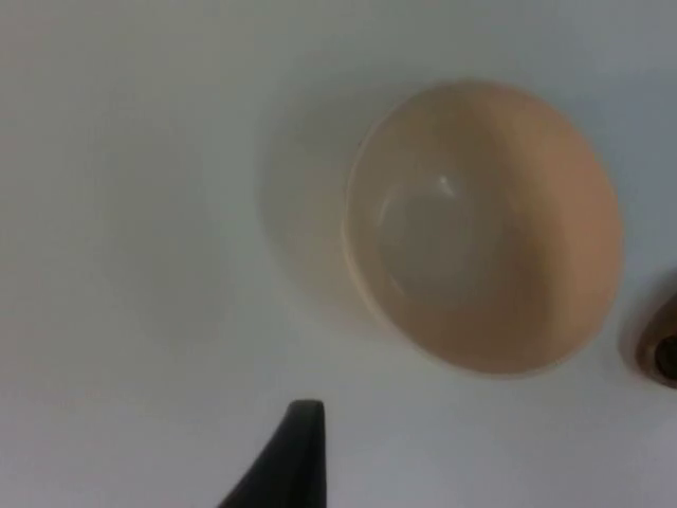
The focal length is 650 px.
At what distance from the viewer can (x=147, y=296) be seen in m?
0.318

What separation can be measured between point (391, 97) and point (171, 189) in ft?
0.452

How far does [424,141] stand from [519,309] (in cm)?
10.6

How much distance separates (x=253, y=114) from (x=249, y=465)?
0.927 feet

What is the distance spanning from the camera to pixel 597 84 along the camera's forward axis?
423 millimetres

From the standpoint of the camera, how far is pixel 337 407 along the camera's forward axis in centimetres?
33.7

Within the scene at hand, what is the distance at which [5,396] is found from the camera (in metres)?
0.292

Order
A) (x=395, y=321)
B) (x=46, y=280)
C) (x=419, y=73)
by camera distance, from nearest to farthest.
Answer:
(x=46, y=280)
(x=395, y=321)
(x=419, y=73)

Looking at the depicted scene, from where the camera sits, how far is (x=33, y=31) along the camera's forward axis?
0.324m

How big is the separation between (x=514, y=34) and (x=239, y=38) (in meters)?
0.175

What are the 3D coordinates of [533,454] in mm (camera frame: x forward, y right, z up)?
(367, 107, -106)

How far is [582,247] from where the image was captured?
34.4 centimetres

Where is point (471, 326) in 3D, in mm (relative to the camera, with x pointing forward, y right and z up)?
(350, 69, -33)

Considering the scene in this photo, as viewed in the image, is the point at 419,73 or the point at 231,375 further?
the point at 419,73

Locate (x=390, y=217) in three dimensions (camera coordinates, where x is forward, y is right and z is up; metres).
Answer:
(0.364, 0.027, 0.027)

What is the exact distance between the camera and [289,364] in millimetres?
333

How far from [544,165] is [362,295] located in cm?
11.9

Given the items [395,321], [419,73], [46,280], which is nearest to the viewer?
[46,280]

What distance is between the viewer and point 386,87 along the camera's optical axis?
377mm

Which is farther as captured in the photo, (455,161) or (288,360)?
(455,161)

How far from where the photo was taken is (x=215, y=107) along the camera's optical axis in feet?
1.131

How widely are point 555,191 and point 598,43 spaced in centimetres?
14.2

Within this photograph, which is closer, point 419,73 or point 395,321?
point 395,321
